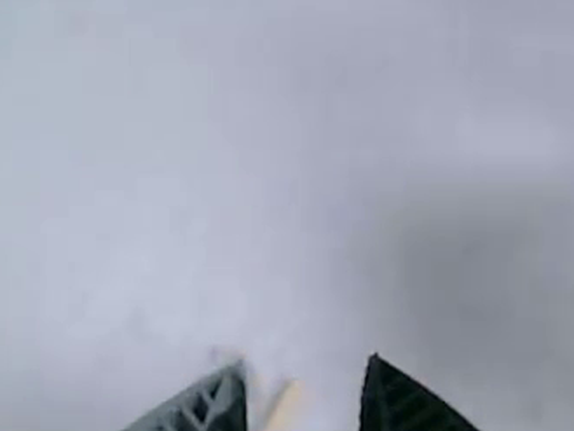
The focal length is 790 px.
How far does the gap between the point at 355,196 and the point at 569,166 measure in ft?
0.22

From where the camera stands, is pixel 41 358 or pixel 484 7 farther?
pixel 484 7

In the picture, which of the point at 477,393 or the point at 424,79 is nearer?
the point at 477,393

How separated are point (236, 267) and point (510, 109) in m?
0.10

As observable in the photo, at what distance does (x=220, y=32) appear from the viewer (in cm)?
29.0

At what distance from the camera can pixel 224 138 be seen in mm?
263

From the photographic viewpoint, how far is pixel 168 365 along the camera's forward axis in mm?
219

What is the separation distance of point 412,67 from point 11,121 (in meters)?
0.14

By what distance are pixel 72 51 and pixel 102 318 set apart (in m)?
0.11

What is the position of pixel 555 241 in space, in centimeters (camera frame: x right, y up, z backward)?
(7.9, -0.8, -23.5)

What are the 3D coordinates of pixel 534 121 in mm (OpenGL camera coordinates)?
(80, 30, -259)

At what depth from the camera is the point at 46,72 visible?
0.28 meters

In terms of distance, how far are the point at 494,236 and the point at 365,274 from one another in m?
0.04

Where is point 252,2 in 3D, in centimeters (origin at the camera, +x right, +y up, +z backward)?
(-1.3, 7.9, -29.6)

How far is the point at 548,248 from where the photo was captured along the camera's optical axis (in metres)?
0.23

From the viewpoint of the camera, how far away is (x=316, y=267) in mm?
234

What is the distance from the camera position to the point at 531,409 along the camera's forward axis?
0.21m

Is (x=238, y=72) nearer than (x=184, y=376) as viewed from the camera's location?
No

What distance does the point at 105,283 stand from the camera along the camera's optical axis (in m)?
0.23

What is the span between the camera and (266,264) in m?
0.24

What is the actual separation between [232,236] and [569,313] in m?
0.10
